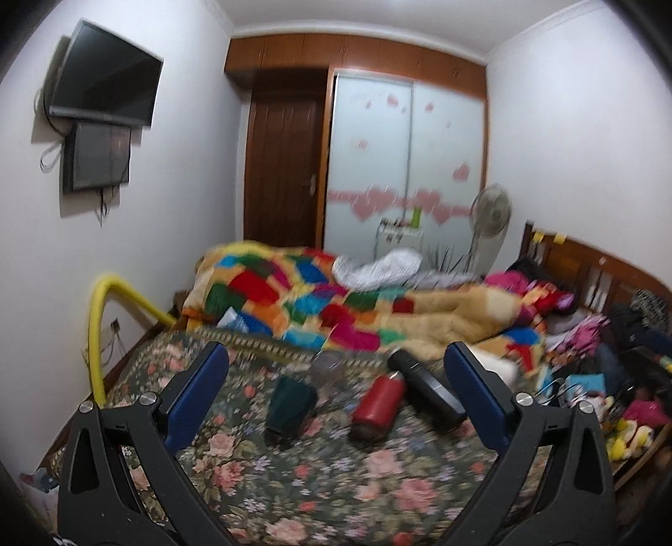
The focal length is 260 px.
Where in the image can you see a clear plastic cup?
(328, 372)

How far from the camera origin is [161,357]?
0.506m

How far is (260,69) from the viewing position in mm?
1763

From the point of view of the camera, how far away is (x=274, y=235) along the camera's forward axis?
2865 mm

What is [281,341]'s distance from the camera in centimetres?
64.9

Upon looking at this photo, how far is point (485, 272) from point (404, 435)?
216.4 cm

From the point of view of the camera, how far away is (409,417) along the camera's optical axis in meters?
0.379

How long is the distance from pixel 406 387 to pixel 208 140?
7.543 feet

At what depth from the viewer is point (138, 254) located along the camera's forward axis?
1153 millimetres

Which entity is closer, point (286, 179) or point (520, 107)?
point (520, 107)

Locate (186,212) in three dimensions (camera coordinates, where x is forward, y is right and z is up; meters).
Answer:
(1.678, -1.136, 0.438)

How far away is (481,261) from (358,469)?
7.693ft

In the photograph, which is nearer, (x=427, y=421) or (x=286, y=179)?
(x=427, y=421)

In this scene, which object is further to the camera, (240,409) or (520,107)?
(520,107)

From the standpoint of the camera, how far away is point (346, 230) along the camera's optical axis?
2.270 meters

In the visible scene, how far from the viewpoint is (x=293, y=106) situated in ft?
7.918

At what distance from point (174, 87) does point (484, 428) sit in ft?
6.548

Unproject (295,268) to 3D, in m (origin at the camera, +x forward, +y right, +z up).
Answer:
(1.087, -0.176, 0.010)
